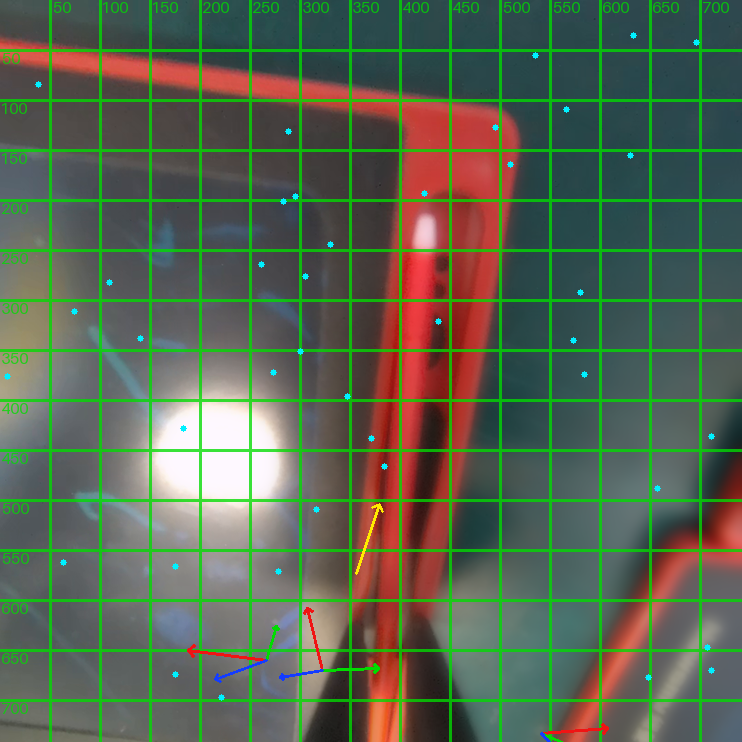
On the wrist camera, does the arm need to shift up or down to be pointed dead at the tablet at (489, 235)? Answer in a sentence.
Nudge it up.
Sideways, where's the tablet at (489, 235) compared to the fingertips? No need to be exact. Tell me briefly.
About 1 centimetre to the right, I think.
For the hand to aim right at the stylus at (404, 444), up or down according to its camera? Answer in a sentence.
Move the hand up.
